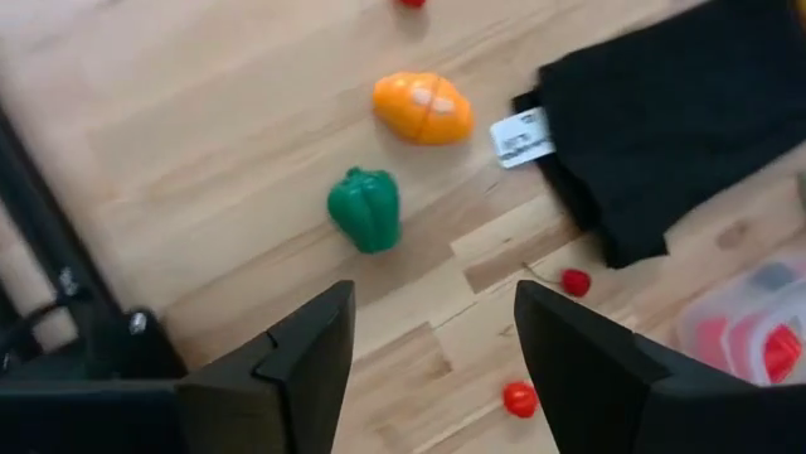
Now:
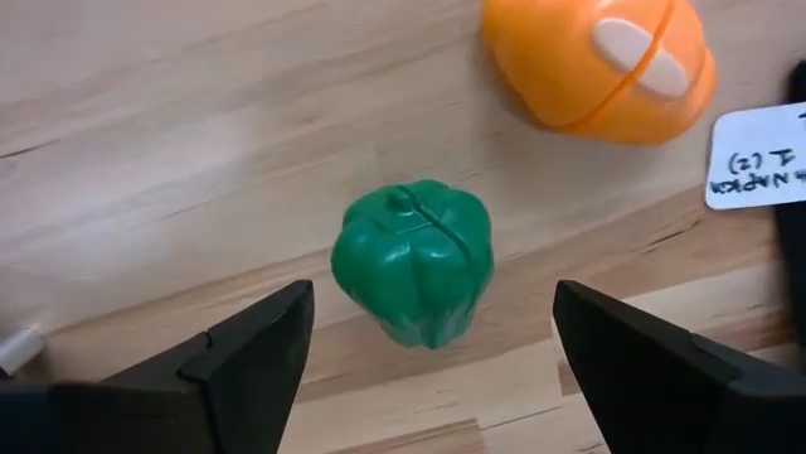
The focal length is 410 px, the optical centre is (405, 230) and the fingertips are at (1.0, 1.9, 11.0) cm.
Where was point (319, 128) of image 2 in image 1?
[313, 160]
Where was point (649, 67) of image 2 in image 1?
[434, 103]
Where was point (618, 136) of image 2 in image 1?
[438, 135]
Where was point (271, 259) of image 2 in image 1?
[302, 229]
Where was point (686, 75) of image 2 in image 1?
[451, 102]
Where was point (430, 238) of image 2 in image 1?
[368, 181]
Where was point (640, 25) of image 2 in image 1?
[425, 89]
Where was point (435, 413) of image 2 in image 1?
[404, 321]
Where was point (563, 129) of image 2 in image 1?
[416, 139]
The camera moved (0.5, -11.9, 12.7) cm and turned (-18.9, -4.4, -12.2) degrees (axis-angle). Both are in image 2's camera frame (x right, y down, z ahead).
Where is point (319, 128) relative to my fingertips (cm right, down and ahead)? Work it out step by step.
Match in image 1: (313, 160)
Lens distortion: small
Corrected for the turn = (313, 160) rotated by (18.9, 4.4, 12.2) degrees = (370, -8)
Parallax in y = -8 - 128 = -136 px
Pixels from centre = -8 - 230 = -238 px
Depth = (focal length * move down - pixels from centre * move ahead) / parallax = (410 * (-11.9) - (-238) * 12.7) / (-136) = (-4879 - (-3022.6)) / (-136) = -1856.4 / (-136) = 13.7 cm
Right of the camera = (x - centre x) * depth / focal length = (319 - 405) * 13.7 / 410 = -2.9 cm
Down from the camera = (y - centre y) * depth / focal length = (128 - 230) * 13.7 / 410 = -3.4 cm
Offset = (right, down, depth) - fingertips = (-2.9, -3.4, 13.7) - (1.0, 1.9, 11.0) = (-3.9, -5.3, 2.7) cm
If I closed now, would that point be between the fingertips? no
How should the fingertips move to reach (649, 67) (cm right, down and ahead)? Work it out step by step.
Match in image 1: (434, 103)
Lens distortion: small
Corrected for the turn = (434, 103) rotated by (18.9, 4.4, 12.2) degrees = (522, -55)
Parallax in x = 522 - 649 = -127 px
Pixels from centre = 522 - 405 = 117 px
Depth = (focal length * move right - pixels from centre * move ahead) / parallax = (410 * 0.5 - 117 * 12.7) / (-127) = (205 - 1485.9) / (-127) = -1280.9 / (-127) = 10.1 cm
Right of the camera = (x - centre x) * depth / focal length = (649 - 405) * 10.1 / 410 = 6.0 cm
Down from the camera = (y - centre y) * depth / focal length = (67 - 230) * 10.1 / 410 = -4.0 cm
Offset = (right, down, depth) - fingertips = (6.0, -4.0, 10.1) - (1.0, 1.9, 11.0) = (5.0, -5.9, -0.9) cm
If I closed now, would that point be between the fingertips? no
